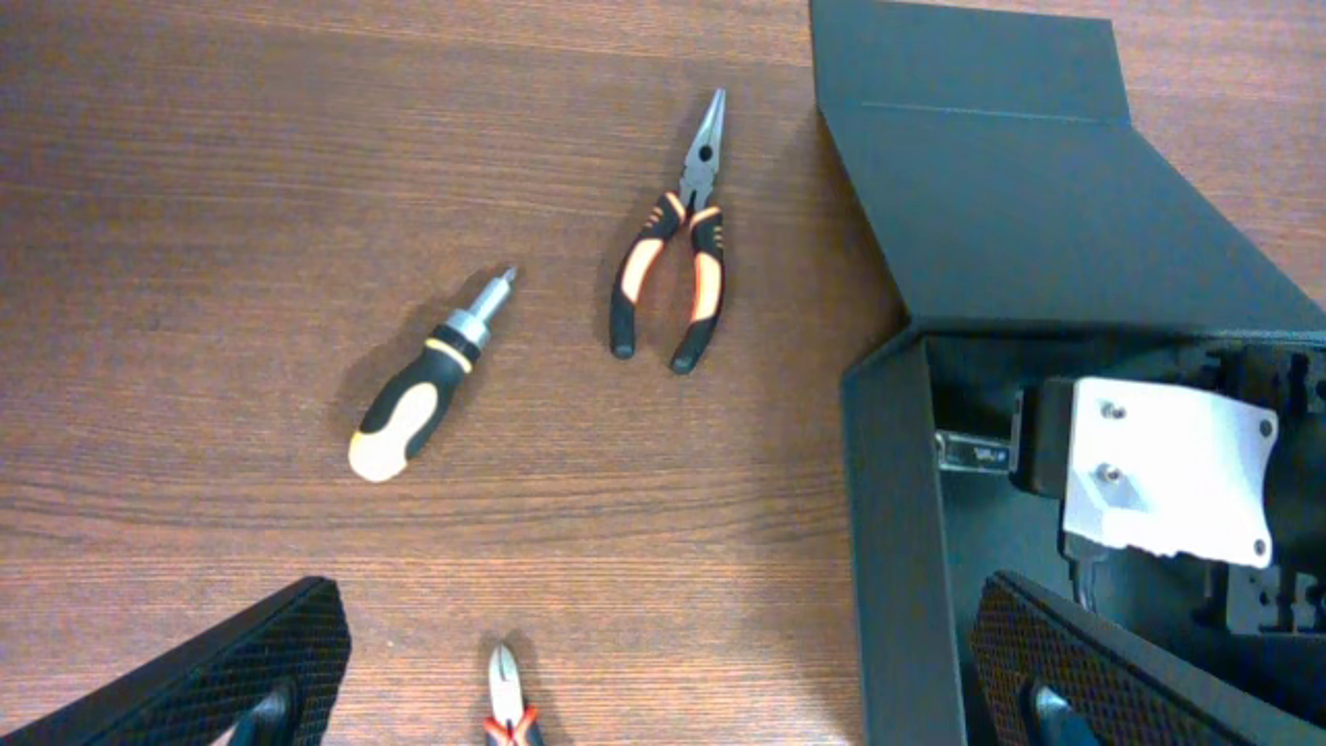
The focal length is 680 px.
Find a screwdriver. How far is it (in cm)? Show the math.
Location: (402, 417)
Endpoints: (362, 477), (496, 277)
Size in pixels = √((496 − 362)² + (477 − 277)²) = 241 px
Physical size ≈ 11.0 cm
Distance from the camera = focal length × physical size ÷ size in pixels = 680 × 11.0 ÷ 241 = 31.0 cm
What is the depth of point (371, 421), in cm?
28.9
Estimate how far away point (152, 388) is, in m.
0.309
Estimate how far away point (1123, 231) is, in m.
0.335
